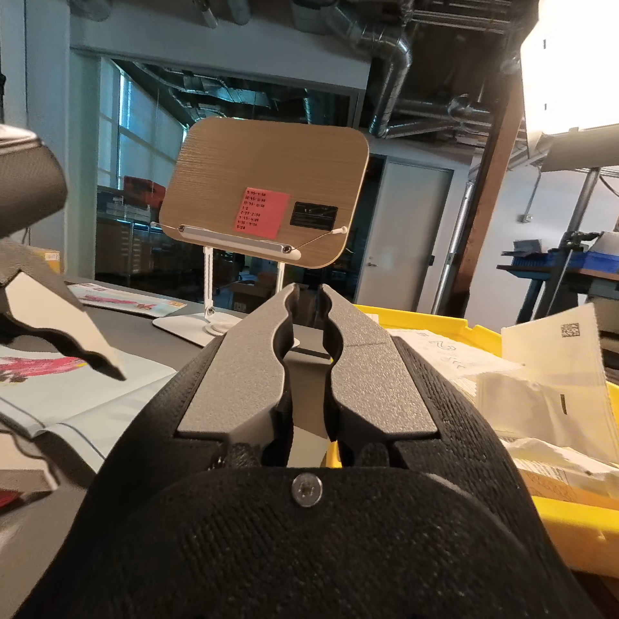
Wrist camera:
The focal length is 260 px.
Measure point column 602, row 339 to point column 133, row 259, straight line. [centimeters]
521 centimeters
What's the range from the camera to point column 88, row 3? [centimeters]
235 centimeters
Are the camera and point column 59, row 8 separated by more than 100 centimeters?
yes
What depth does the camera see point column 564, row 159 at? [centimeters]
57 centimeters
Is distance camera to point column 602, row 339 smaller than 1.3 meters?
no
